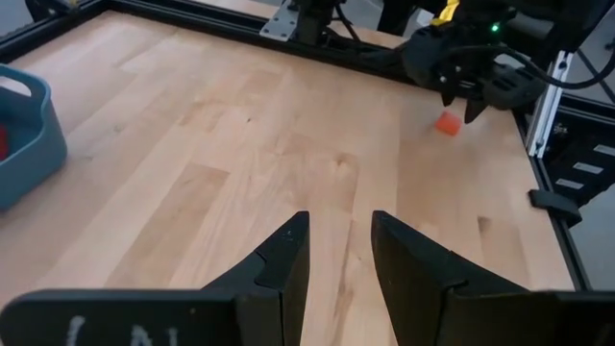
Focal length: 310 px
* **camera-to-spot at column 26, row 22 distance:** 0.502 meters.
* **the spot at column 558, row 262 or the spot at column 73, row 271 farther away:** The spot at column 558, row 262.
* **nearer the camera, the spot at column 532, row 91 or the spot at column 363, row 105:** The spot at column 532, row 91.
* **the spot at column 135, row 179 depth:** 0.321 meters.
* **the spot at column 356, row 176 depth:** 0.366 meters.
